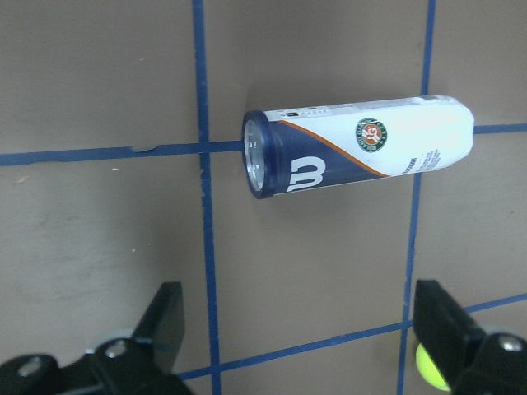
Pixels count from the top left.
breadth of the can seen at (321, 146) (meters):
0.069
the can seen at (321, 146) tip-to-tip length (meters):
0.217
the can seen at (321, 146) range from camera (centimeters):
31.5
